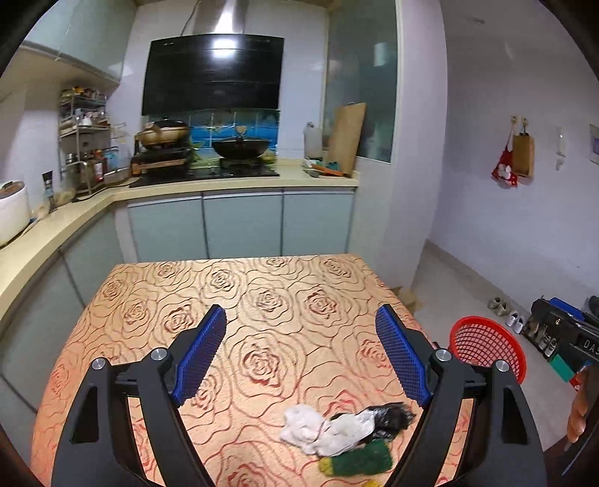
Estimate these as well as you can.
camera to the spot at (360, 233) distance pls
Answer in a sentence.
Its depth is about 113.9 centimetres.
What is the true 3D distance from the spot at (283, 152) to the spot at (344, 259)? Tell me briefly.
Around 113.7 centimetres, point to point.
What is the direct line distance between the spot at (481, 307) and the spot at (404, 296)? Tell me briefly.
Close to 93.5 centimetres.
